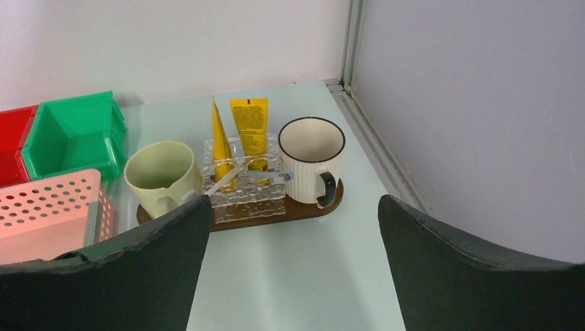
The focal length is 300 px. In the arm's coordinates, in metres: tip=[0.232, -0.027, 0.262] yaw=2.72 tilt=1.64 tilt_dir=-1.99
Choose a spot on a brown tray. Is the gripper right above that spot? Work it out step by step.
Brown tray: at (299, 210)
Spot straight below the gripper: below the picture
Error right in the picture ≈ -0.003 m
Error up in the picture ≈ 0.162 m
Picture right, in the arm's axes = (cos(yaw), sin(yaw)) = (cos(2.72), sin(2.72)) = (-0.912, 0.409)
Picture up, in the arm's axes = (-sin(yaw), cos(yaw)) = (-0.409, -0.912)
Move = error right · picture right + error up · picture up = -0.003 · (-0.912, 0.409) + 0.162 · (-0.409, -0.912) = (-0.064, -0.149) m
New position = tip + move = (0.232, -0.027) + (-0.064, -0.149) = (0.168, -0.176) m
Length of the move = √((-0.064)² + (-0.149)²) = 0.162 m
Lined up (within 0.02 m)? 0.162 ≥ 0.02, so no
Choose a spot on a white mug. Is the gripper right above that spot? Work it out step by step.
White mug: at (311, 138)
Spot straight below the gripper: below the picture
Error right in the picture ≈ 0.017 m
Error up in the picture ≈ 0.239 m
Picture right, in the arm's axes = (cos(yaw), sin(yaw)) = (cos(2.72), sin(2.72)) = (-0.912, 0.409)
Picture up, in the arm's axes = (-sin(yaw), cos(yaw)) = (-0.409, -0.912)
Move = error right · picture right + error up · picture up = 0.017 · (-0.912, 0.409) + 0.239 · (-0.409, -0.912) = (-0.113, -0.211) m
New position = tip + move = (0.232, -0.027) + (-0.113, -0.211) = (0.119, -0.238) m
Length of the move = √((-0.113)² + (-0.211)²) = 0.239 m
Lined up (within 0.02 m)? 0.239 ≥ 0.02, so no
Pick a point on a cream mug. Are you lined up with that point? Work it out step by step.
Cream mug: at (161, 169)
Spot straight below the gripper: below the picture
Error right in the picture ≈ -0.195 m
Error up in the picture ≈ 0.192 m
Picture right, in the arm's axes = (cos(yaw), sin(yaw)) = (cos(2.72), sin(2.72)) = (-0.912, 0.409)
Picture up, in the arm's axes = (-sin(yaw), cos(yaw)) = (-0.409, -0.912)
Move = error right · picture right + error up · picture up = -0.195 · (-0.912, 0.409) + 0.192 · (-0.409, -0.912) = (0.099, -0.255) m
New position = tip + move = (0.232, -0.027) + (0.099, -0.255) = (0.331, -0.282) m
Length of the move = √(0.099² + (-0.255)²) = 0.274 m
Lined up (within 0.02 m)? 0.274 ≥ 0.02, so no
